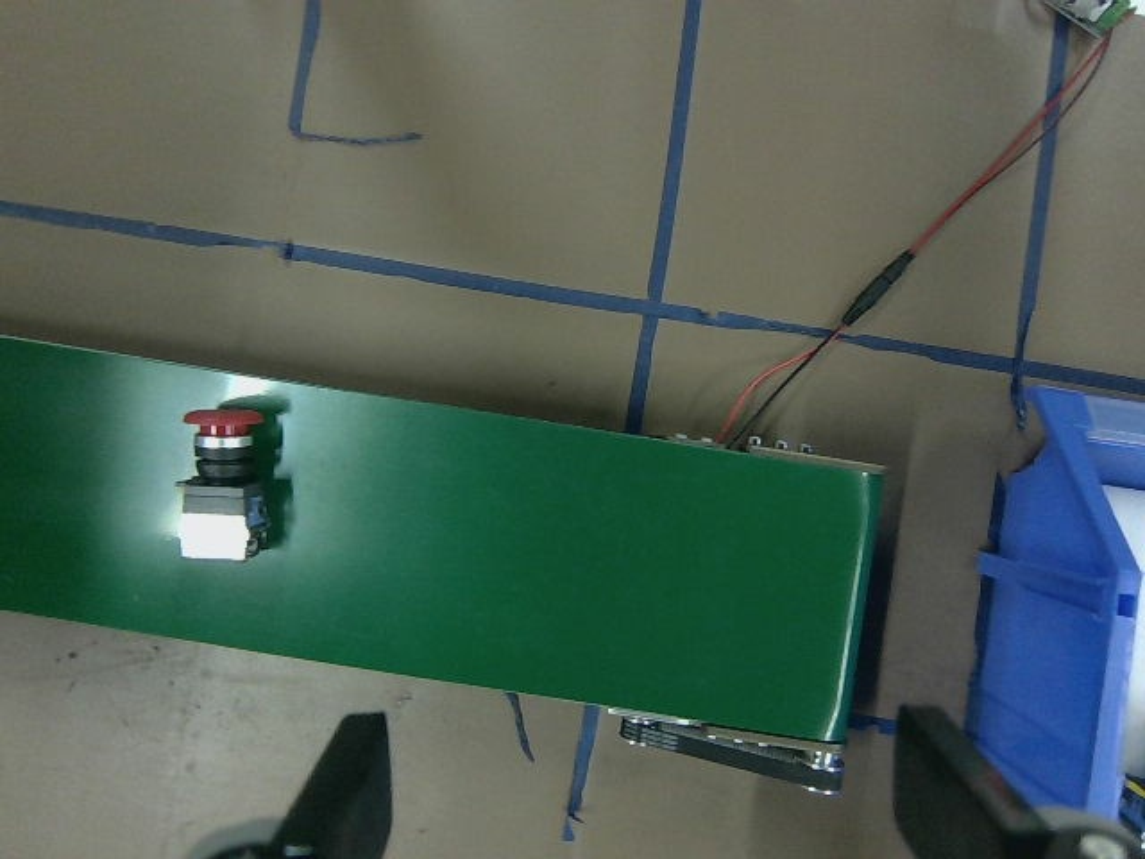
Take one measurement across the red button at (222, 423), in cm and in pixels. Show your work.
Real size ≈ 3.8 cm
Opposite edges: (186, 423), (260, 423)
Apparent size = 260 - 186 = 74 px
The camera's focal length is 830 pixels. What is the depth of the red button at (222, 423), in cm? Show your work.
Distance from the camera = focal length × real size / apparent size = 830 × 3.8 / 74 = 42.6 cm
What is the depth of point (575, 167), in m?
0.53
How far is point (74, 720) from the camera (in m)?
0.52
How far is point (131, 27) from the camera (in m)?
0.53
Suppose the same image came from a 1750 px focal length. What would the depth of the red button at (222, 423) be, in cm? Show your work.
Distance from the camera = focal length × real size / apparent size = 1750 × 3.8 / 74 = 89.9 cm
